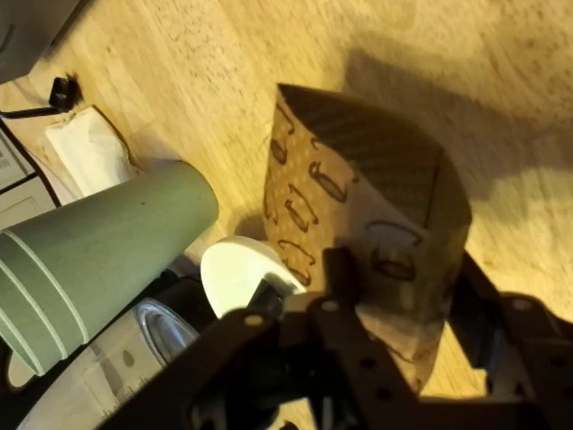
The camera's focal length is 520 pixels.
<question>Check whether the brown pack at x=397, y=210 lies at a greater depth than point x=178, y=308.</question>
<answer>No.</answer>
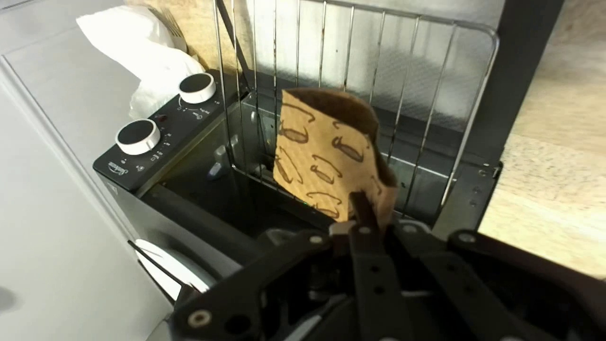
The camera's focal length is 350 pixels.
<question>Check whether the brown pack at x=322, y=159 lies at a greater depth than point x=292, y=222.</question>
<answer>No.</answer>
